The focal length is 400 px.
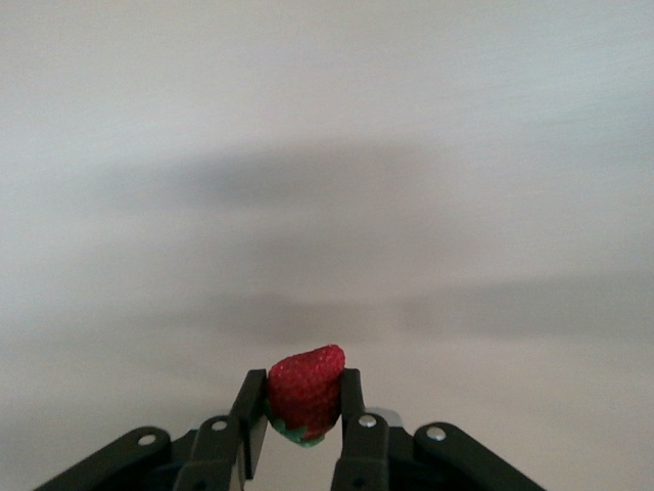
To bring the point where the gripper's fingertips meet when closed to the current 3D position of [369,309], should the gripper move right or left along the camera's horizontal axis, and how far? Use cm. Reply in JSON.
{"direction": "right", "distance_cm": 3.5}

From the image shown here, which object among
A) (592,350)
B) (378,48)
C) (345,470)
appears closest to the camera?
(345,470)

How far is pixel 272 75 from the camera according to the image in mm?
215

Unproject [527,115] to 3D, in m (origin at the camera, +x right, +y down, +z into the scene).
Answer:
(0.099, -0.066, 0.196)

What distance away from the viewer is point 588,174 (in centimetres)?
19.8

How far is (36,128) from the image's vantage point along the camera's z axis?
0.831 feet

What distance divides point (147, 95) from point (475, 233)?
20.6cm

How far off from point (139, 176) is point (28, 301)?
0.474 feet

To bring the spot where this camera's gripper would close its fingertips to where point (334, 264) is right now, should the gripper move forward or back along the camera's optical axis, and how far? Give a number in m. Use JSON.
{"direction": "forward", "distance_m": 0.074}

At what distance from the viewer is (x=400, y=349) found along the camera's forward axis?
0.244 metres

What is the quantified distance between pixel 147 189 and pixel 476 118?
199 mm

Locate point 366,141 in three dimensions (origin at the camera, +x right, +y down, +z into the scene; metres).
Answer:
(0.020, -0.057, 0.215)

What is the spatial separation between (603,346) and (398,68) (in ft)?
0.624

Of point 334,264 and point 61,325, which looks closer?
point 334,264

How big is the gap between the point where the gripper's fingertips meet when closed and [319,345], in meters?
0.090

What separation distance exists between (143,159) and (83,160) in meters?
0.044

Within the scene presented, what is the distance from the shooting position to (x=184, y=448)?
11.3 cm

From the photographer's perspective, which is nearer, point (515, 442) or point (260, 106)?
point (260, 106)

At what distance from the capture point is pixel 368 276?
0.236 metres

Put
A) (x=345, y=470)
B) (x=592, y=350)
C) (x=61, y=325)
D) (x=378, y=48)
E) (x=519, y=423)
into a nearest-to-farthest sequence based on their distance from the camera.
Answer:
1. (x=345, y=470)
2. (x=378, y=48)
3. (x=592, y=350)
4. (x=519, y=423)
5. (x=61, y=325)

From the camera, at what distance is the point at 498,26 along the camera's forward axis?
18.8cm

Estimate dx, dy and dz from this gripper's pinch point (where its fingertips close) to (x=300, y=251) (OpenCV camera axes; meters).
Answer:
(-0.007, -0.057, 0.076)

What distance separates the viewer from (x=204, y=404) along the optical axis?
28.4 centimetres

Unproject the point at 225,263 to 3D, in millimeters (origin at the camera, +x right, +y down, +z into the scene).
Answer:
(-66, 10, 252)

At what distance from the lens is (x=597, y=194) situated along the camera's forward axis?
0.200 m

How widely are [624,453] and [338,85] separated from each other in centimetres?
27.1
